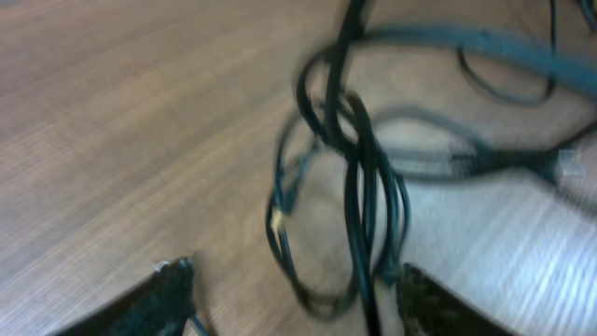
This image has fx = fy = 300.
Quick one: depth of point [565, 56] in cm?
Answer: 43.0
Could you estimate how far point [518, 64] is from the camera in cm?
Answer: 40.1
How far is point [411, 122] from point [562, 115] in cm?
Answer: 21.9
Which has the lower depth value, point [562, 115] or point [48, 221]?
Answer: point [48, 221]
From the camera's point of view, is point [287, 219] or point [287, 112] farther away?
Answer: point [287, 112]
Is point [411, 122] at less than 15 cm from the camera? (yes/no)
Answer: no
